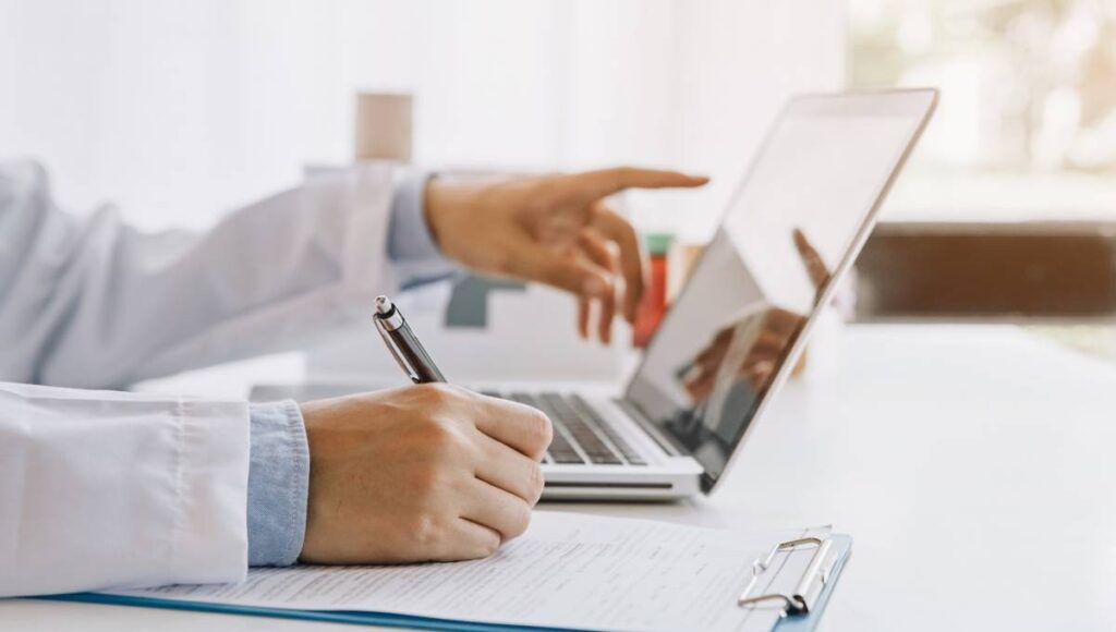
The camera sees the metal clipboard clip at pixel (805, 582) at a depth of 1.26 meters.
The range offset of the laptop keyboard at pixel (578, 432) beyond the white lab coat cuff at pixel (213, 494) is 0.44 meters.
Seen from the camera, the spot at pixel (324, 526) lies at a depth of 1.32 meters.
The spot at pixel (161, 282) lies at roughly 2.11 meters from the camera.
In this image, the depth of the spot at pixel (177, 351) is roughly 2.11 meters.
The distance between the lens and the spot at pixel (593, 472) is 1.53 meters.
